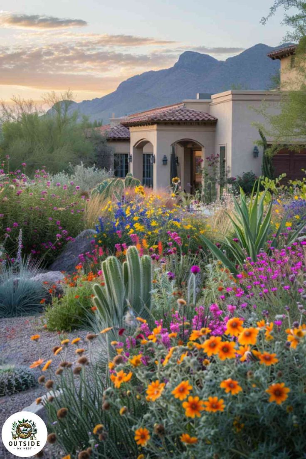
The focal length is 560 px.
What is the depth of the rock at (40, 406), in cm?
383.2
